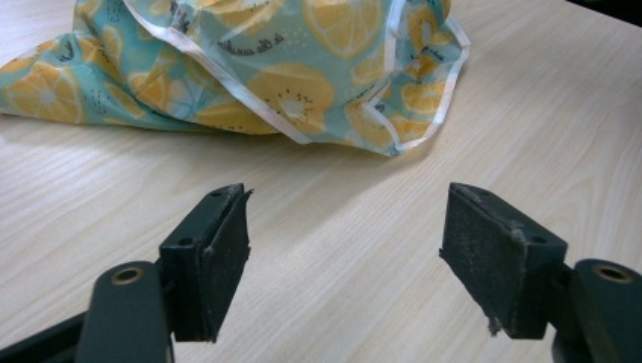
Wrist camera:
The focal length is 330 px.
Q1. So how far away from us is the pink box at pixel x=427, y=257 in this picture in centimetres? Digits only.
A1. not visible

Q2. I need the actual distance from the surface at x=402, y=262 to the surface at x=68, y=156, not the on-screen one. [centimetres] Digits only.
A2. 21.2

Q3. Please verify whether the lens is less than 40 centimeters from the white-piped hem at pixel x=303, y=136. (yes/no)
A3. yes

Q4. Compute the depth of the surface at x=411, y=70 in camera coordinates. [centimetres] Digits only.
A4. 29.4

